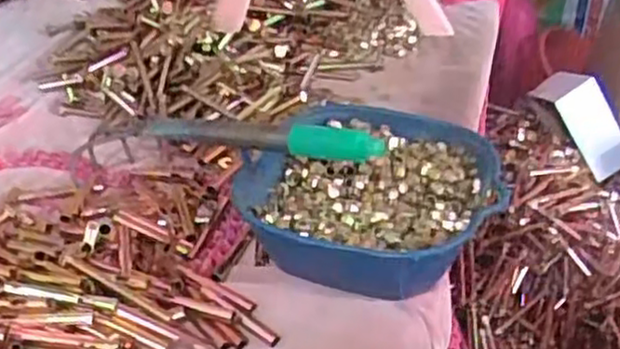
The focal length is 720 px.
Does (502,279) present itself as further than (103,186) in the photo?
Yes

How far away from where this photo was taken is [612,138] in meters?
1.218

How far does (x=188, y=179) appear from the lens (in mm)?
763

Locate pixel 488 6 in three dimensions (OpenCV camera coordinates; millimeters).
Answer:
(289, -268, 1197)

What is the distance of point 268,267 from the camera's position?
25.92 inches

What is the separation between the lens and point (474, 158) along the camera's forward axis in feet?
2.345

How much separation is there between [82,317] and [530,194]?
75.8cm

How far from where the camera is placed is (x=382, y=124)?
0.742 m

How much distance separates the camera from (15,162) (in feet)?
2.687

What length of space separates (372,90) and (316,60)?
0.332 feet

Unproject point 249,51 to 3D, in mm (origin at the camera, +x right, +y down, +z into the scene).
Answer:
(-78, -158, 980)

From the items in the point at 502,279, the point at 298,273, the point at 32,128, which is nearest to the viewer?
the point at 298,273

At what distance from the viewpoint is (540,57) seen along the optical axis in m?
1.578

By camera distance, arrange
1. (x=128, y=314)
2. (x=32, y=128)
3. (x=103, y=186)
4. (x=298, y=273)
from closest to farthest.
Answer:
(x=128, y=314), (x=298, y=273), (x=103, y=186), (x=32, y=128)

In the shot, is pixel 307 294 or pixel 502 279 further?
pixel 502 279

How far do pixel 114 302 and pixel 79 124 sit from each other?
0.383 metres

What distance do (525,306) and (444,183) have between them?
0.487 meters

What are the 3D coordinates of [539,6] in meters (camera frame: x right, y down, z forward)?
(0.468, -0.338, 1.501)

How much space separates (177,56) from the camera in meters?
0.915

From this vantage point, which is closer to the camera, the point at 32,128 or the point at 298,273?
the point at 298,273

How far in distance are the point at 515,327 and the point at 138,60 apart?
2.154ft

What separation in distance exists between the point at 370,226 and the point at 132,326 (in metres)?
0.220

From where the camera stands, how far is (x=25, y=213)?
731 millimetres
